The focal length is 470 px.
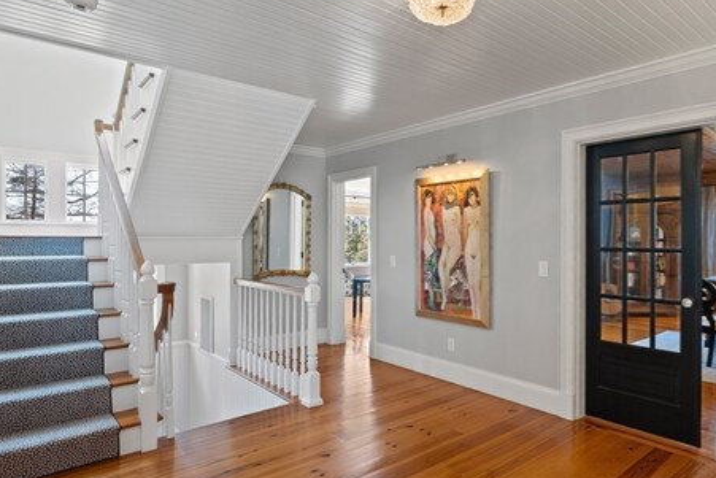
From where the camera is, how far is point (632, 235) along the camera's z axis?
317 cm

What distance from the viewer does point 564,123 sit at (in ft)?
11.4

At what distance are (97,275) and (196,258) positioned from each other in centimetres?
99

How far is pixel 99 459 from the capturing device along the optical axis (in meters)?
2.94

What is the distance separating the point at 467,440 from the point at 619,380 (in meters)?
1.23

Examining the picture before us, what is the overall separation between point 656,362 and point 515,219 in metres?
1.48

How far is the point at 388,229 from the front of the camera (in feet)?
17.0

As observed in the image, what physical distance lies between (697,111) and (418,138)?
2.55 m

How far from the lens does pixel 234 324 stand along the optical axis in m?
5.16

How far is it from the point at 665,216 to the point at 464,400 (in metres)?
2.11

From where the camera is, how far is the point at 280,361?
4409mm

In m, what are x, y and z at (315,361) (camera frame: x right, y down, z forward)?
(-0.33, 0.99, 3.82)

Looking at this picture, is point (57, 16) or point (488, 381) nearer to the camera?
point (57, 16)

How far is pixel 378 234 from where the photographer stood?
5.30m

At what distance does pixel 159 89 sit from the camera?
3451mm

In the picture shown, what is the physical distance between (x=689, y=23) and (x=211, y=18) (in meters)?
2.57

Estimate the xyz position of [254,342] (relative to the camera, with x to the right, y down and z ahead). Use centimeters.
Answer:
(-101, 103, 475)

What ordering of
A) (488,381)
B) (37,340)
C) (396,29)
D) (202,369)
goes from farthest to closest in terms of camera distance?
(202,369), (488,381), (37,340), (396,29)

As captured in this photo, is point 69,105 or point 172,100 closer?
point 172,100

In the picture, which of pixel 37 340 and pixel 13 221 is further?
pixel 13 221

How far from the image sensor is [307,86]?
3.62 meters

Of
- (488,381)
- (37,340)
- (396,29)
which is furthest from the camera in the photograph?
(488,381)

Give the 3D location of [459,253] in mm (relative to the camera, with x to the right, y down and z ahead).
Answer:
(962, 133, 4298)
